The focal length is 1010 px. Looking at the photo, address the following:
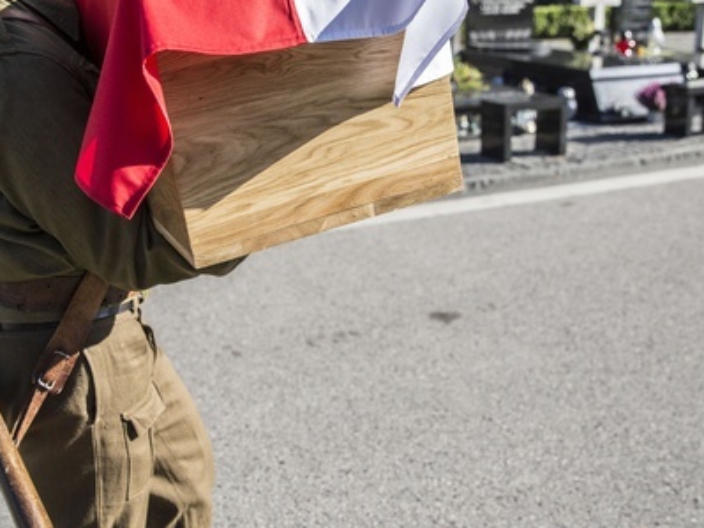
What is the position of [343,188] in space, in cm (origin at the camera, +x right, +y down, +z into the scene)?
(-2, -15, 200)

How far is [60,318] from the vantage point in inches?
80.9

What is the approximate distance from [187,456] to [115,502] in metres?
0.26

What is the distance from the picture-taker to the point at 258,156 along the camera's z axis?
186 cm

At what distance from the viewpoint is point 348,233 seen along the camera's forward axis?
6.80m

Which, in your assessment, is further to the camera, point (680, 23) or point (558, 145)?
point (680, 23)

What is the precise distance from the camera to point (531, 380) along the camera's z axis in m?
4.57

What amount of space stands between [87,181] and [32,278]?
0.48 m

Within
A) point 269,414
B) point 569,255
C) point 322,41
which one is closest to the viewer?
point 322,41

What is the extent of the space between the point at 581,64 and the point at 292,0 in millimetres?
10041

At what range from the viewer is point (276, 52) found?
6.02ft

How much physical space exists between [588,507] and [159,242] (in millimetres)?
2265

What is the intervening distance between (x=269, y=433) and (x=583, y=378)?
1.46 metres

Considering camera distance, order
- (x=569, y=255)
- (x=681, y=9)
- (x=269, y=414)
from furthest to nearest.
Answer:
(x=681, y=9)
(x=569, y=255)
(x=269, y=414)

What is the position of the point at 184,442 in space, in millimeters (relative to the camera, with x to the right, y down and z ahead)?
(-388, 411, 2340)

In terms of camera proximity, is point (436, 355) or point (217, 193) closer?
point (217, 193)

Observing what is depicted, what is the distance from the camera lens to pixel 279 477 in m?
3.74

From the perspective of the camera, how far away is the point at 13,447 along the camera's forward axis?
75.6 inches

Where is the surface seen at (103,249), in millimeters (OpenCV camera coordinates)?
(-437, -25, 1753)

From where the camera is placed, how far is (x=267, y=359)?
4.78 meters

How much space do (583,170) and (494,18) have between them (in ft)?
15.7

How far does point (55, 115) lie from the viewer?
169cm

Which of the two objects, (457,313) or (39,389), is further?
(457,313)
